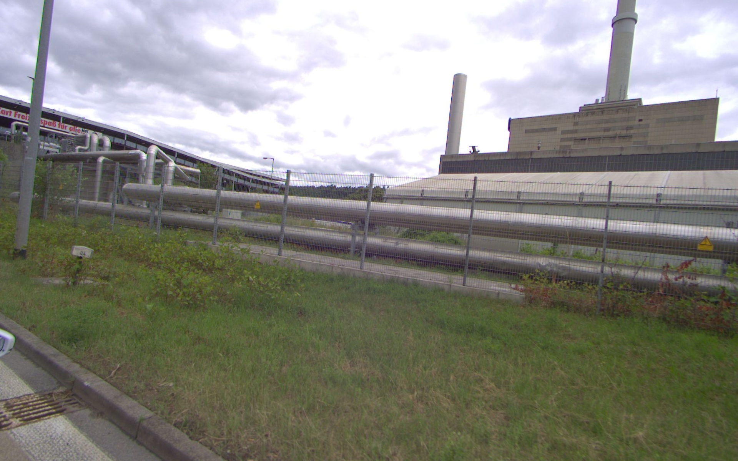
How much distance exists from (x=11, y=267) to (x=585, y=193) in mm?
27160

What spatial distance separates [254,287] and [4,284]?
139 inches

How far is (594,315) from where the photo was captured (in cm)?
702

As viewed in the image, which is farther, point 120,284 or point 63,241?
point 63,241

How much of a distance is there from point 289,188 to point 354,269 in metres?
2.93

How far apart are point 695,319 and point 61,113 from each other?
105341mm

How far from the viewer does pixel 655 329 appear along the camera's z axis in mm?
6397

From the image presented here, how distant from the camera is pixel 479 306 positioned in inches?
286

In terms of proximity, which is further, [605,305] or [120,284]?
[605,305]

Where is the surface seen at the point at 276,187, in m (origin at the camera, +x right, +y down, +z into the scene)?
(-2.58, -1.41, 10.44)

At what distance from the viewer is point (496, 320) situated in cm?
631

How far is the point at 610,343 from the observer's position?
5678 mm

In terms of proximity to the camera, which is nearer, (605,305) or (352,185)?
(605,305)

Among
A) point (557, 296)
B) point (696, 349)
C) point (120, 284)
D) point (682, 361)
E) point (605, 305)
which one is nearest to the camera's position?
point (682, 361)

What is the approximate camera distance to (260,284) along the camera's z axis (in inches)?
290

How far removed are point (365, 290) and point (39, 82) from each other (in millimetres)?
7697

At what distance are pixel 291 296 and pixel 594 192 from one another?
79.4ft

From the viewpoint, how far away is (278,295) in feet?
22.2

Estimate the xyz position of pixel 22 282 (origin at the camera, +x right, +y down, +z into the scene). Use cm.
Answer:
(-533, 62, 580)

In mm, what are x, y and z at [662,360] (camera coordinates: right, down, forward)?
(3962, 1570, 5144)

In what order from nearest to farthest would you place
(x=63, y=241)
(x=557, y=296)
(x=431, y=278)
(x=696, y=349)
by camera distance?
(x=696, y=349) → (x=557, y=296) → (x=431, y=278) → (x=63, y=241)

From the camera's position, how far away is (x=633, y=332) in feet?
19.5

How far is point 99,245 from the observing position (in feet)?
32.2
